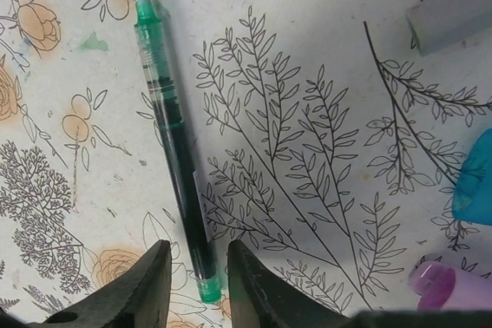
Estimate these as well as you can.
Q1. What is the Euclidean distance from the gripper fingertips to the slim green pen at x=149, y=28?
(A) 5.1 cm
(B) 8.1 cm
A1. B

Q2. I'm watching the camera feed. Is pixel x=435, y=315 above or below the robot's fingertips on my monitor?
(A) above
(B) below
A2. B

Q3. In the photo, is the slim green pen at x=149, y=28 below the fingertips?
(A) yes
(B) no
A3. B

